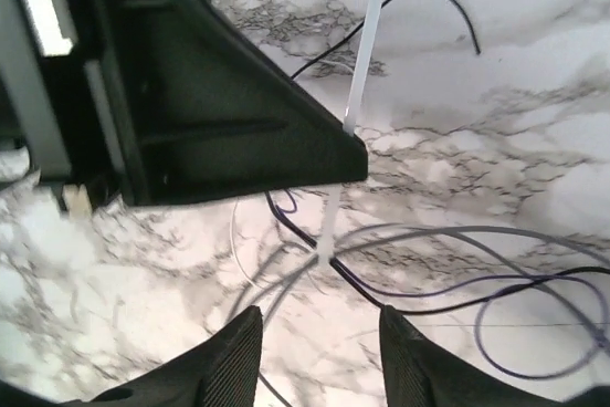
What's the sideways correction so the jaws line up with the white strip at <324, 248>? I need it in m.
Right: 0.003 m

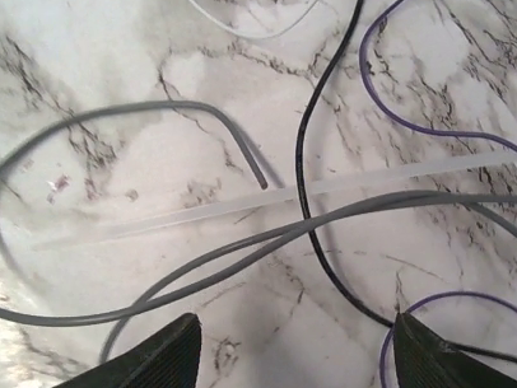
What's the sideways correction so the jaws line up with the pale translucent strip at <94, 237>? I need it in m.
Left: 0.074 m

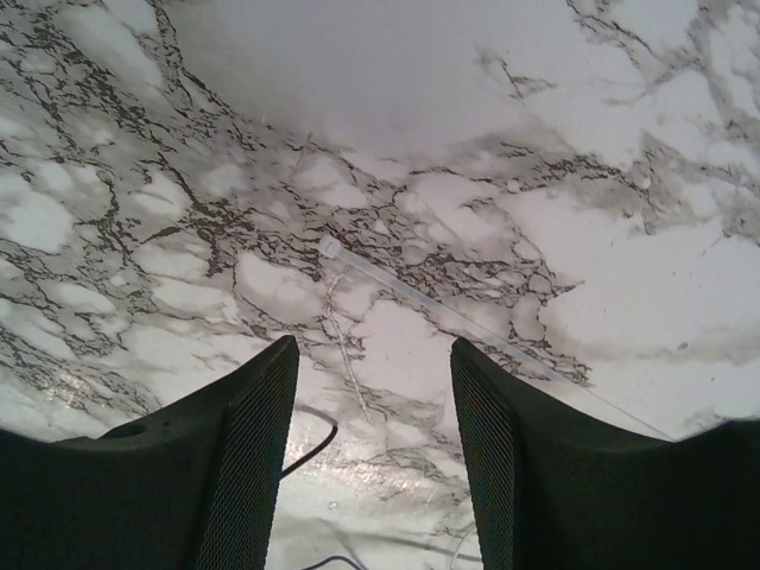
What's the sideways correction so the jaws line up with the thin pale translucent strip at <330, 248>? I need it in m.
Left: 0.014 m

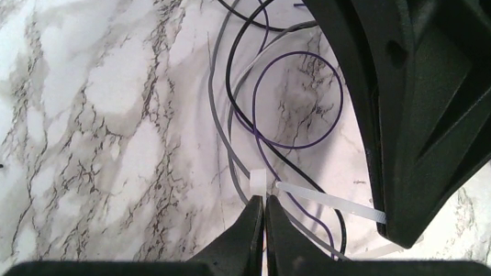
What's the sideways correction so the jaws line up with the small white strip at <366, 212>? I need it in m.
Right: 0.046 m

